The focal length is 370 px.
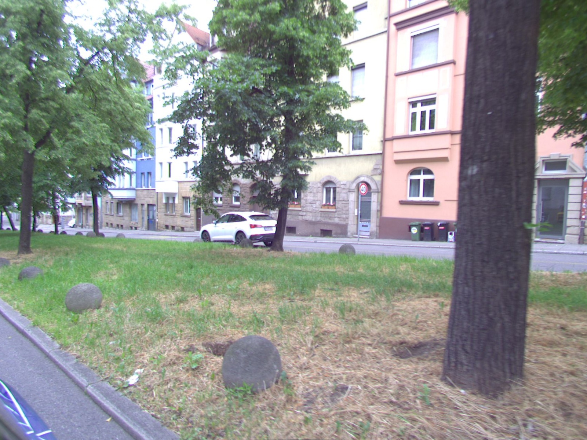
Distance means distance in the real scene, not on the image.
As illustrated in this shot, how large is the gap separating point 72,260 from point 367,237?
14.5 meters

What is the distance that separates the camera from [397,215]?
63.0 ft

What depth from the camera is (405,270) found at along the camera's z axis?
6.36 meters

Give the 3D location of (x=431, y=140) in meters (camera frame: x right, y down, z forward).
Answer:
(6.71, -3.76, 17.52)

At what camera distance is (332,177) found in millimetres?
22121

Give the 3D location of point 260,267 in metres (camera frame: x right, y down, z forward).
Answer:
(-0.66, 0.93, 7.36)

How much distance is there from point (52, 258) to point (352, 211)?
14613 millimetres

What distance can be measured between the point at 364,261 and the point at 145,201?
36.5m

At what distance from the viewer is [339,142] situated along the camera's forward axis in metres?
10.3

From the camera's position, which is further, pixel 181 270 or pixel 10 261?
pixel 10 261

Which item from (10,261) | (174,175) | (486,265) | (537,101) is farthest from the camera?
(174,175)

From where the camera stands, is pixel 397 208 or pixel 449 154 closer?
pixel 449 154

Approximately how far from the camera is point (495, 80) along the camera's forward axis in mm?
2265

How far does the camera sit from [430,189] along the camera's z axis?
18581mm

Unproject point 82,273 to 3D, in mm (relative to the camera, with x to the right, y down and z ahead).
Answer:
(-4275, 1055, 7550)

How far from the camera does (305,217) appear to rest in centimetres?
2371

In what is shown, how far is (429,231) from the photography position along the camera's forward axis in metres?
17.4

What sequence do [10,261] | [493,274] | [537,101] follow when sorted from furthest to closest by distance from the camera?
[10,261] > [493,274] > [537,101]

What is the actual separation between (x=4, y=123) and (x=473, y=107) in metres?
12.4

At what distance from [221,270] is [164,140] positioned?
30.8m

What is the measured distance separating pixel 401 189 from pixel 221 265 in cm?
1343

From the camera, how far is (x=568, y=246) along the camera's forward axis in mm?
12931

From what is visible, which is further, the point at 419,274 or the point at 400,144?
the point at 400,144
